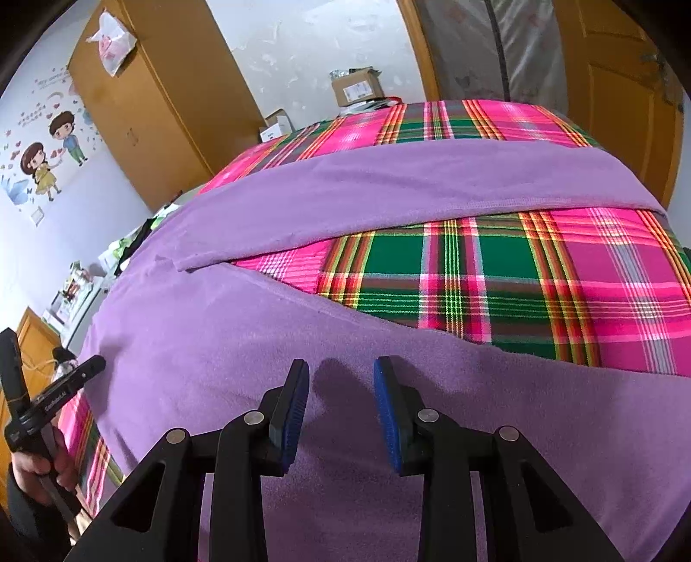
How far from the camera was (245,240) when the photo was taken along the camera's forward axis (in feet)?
0.771

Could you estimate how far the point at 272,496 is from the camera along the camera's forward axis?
0.098 metres

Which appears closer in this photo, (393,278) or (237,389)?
(237,389)

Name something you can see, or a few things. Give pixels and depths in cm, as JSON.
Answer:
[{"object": "plaid bed", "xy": [540, 281], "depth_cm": 12.8}]

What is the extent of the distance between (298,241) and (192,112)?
4.106ft

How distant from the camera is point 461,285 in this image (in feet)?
0.477

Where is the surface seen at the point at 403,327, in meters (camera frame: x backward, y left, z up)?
(-0.134, -0.030, -0.016)

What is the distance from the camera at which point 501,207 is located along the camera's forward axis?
0.544 feet

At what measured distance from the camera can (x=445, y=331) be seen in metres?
0.119

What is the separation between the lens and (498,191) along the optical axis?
174mm

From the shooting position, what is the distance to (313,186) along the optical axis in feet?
0.885

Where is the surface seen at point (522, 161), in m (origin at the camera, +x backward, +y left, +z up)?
(-0.194, -0.175, 0.133)

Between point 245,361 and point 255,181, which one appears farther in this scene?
point 255,181

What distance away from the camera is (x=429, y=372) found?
0.114m

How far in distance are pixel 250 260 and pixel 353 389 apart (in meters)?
0.160

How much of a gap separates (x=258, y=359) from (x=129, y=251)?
1.027 meters

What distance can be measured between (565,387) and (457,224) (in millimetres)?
133
